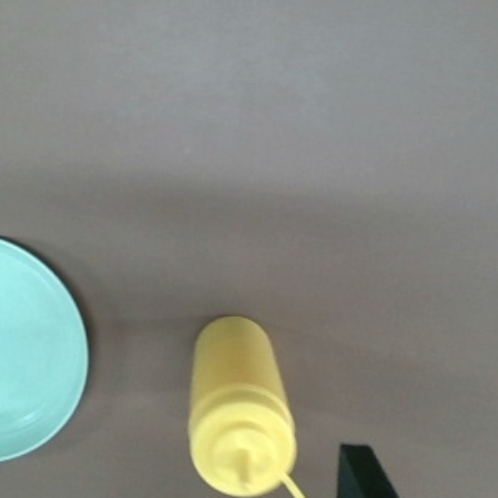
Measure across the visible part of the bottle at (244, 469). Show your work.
Physical size ≈ 5.6 cm
Edges: (207, 483), (296, 452)
Size in pixels = √((296 − 207)² + (483 − 452)²) = 94 px
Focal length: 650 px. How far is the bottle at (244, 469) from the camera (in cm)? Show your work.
Depth = focal length × physical size ÷ size in pixels = 650 × 5.6 ÷ 94 = 38.7 cm
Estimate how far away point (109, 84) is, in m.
0.510
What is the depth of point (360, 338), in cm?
53.3
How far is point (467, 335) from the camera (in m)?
0.527
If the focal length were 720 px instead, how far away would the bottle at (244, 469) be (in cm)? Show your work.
Depth = focal length × physical size ÷ size in pixels = 720 × 5.6 ÷ 94 = 42.9 cm
